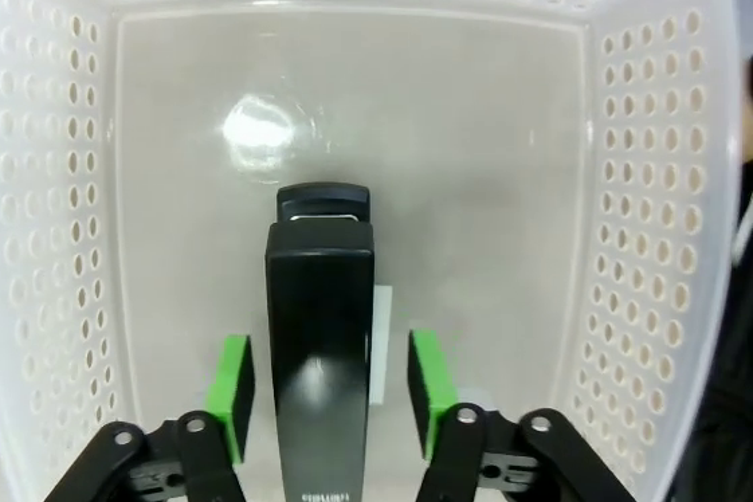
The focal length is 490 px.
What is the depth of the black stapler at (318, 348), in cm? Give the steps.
Physical size ≈ 2.7 cm
Opposite edges: (270, 348), (371, 348)
Size in the image = 371 - 270 = 101 px
Distance = focal length × physical size / size in the image = 490 × 2.7 / 101 = 13.1 cm
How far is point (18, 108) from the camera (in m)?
0.12
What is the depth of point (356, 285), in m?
0.12
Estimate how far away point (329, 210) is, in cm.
15.6
